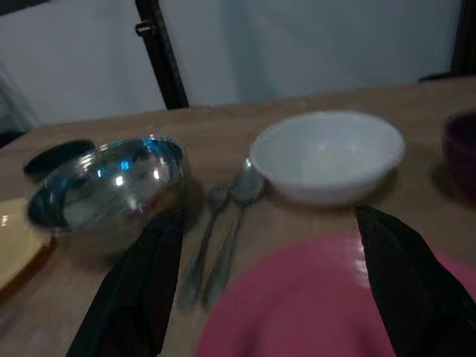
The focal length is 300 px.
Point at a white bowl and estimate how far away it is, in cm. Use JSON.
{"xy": [323, 158], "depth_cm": 35.8}
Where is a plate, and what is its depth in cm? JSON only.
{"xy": [303, 303], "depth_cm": 21.0}
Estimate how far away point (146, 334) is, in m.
0.071
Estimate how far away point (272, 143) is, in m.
0.368
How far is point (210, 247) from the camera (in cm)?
29.9
